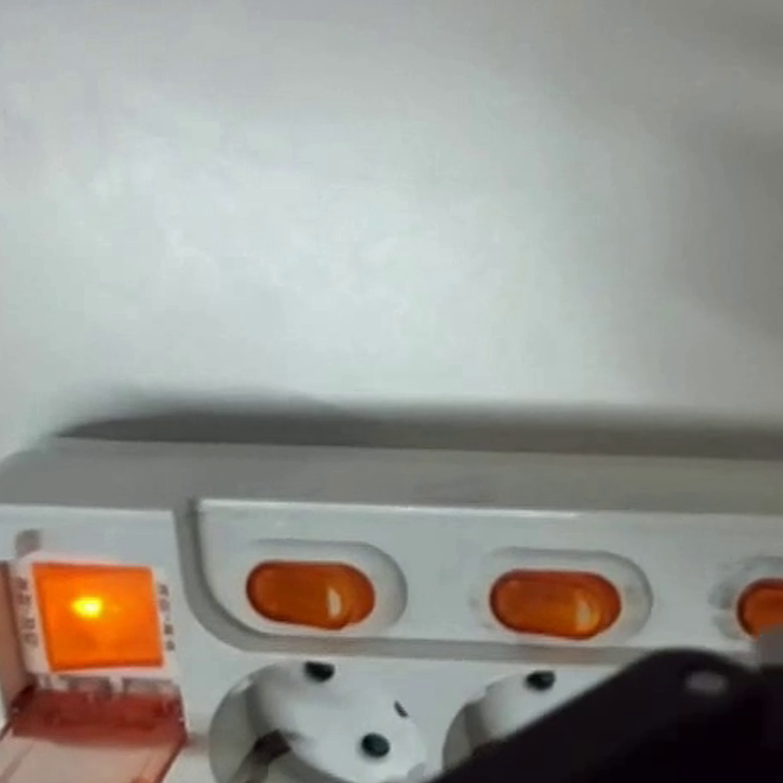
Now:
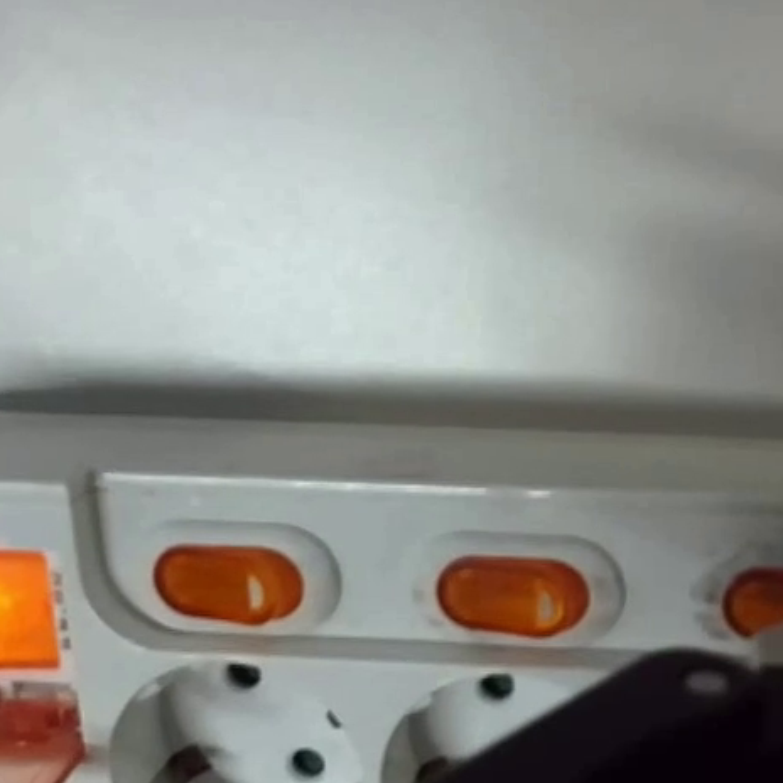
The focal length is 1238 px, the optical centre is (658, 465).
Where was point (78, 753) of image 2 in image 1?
[181, 739]
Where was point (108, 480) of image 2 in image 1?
[206, 505]
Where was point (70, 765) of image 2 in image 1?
[175, 750]
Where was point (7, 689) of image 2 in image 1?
[118, 684]
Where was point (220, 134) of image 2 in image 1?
[293, 196]
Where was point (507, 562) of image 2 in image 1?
[550, 575]
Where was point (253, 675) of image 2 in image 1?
[327, 671]
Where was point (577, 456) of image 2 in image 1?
[610, 479]
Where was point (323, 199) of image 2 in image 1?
[383, 252]
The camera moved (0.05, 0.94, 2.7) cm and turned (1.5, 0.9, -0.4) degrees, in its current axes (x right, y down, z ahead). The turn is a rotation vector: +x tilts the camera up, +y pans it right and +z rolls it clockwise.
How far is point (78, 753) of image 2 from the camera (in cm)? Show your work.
In image 1: (181, 739)
Lens distortion: small
Corrected for the turn = (181, 739) rotated by (-1.5, -0.9, 0.4) degrees = (153, 772)
Parallax in x = 153 - 78 = 75 px
Pixels from centre = 153 - 658 = -505 px
Depth = (focal length × move right - pixels from centre × move ahead) / parallax = (1238 × 0.05 - (-505) × 2.7) / 75 = (61.9 - (-1363.5)) / 75 = 1425.4 / 75 = 19.0 cm
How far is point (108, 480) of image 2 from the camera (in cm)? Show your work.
In image 1: (206, 505)
Lens distortion: small
Corrected for the turn = (206, 505) rotated by (-1.5, -0.9, 0.4) degrees = (183, 535)
Parallax in x = 183 - 108 = 75 px
Pixels from centre = 183 - 658 = -475 px
Depth = (focal length × move right - pixels from centre × move ahead) / parallax = (1238 × 0.05 - (-475) × 2.7) / 75 = (61.9 - (-1282.5)) / 75 = 1344.4 / 75 = 17.9 cm
